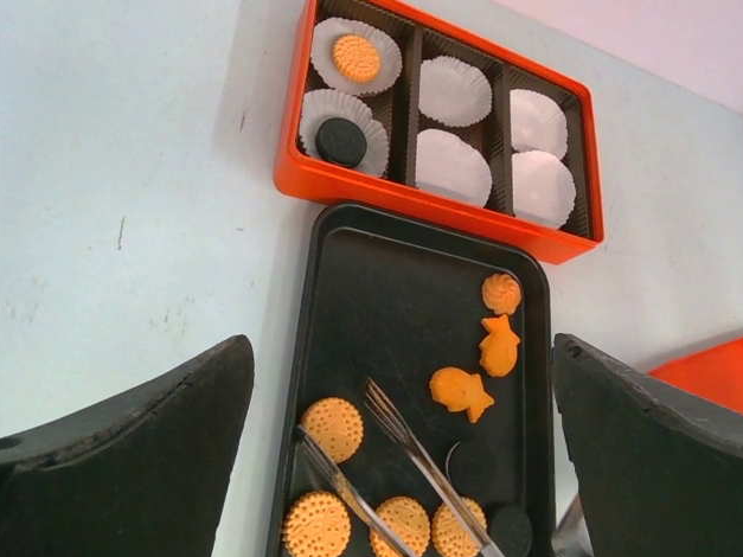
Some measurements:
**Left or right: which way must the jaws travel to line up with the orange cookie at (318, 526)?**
left

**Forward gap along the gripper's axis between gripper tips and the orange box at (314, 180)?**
roughly 24.3 cm

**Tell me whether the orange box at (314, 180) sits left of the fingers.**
yes

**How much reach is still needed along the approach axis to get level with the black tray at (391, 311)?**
roughly 18.5 cm

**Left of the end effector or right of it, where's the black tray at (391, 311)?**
left

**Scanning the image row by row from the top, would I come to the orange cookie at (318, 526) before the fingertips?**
no

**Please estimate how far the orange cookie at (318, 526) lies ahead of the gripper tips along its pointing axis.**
roughly 1.6 cm

